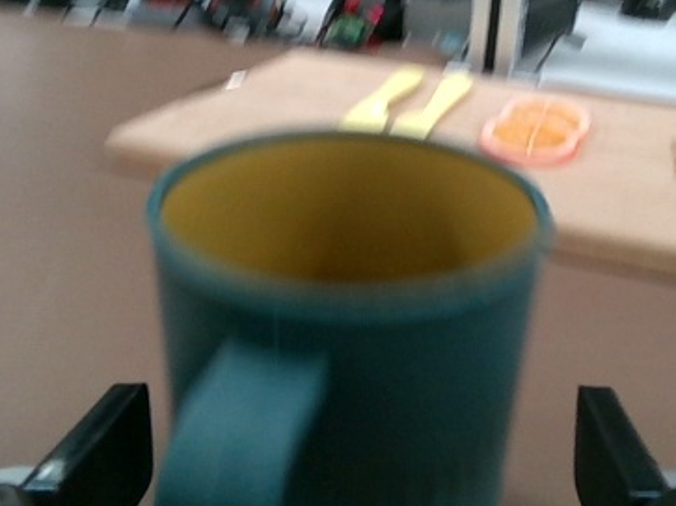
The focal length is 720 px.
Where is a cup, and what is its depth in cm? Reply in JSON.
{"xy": [347, 272], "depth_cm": 18.5}
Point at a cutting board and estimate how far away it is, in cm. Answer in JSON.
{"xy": [639, 201], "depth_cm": 36.0}
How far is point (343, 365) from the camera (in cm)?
11.2
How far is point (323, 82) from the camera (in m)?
0.52
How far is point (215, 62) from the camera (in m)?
0.62
